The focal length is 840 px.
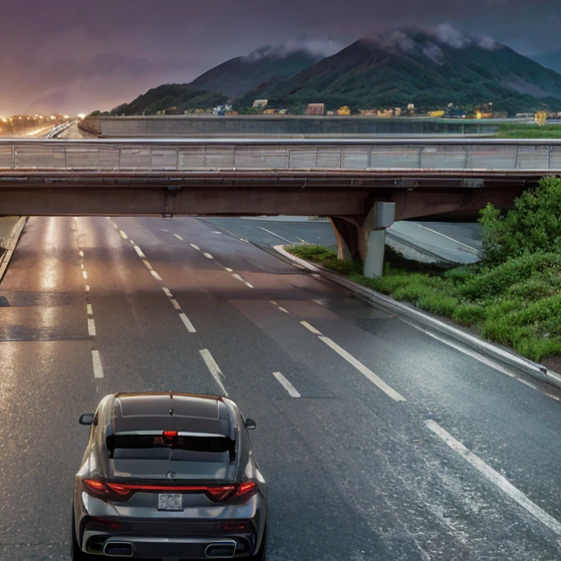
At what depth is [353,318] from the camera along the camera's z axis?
84.3ft

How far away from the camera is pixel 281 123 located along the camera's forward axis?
80.3 m

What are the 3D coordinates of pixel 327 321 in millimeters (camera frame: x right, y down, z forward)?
(1378, 1232, 25024)

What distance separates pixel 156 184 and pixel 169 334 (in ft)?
34.5

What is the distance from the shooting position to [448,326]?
77.2 feet

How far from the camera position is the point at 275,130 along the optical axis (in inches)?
3151

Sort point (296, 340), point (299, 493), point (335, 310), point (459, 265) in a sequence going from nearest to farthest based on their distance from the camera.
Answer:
point (299, 493) → point (296, 340) → point (335, 310) → point (459, 265)

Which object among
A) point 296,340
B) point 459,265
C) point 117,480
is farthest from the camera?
point 459,265

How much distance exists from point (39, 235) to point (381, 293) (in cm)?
2739

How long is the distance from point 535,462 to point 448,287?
55.1ft

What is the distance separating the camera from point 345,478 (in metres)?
12.0

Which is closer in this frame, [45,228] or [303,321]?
[303,321]

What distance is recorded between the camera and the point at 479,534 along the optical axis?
10.3m

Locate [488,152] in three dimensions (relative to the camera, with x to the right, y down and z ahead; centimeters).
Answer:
(878, -541, 3721)

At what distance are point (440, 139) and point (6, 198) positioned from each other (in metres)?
29.3

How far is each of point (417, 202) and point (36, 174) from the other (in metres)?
14.6

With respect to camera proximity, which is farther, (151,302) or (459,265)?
(459,265)

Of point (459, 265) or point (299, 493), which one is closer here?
point (299, 493)

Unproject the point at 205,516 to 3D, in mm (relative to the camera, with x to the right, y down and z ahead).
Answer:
(-732, 2304, 8016)

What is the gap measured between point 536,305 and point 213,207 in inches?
560

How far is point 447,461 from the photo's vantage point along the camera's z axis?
507 inches

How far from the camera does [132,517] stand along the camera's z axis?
7920 mm

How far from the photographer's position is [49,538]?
9.43m
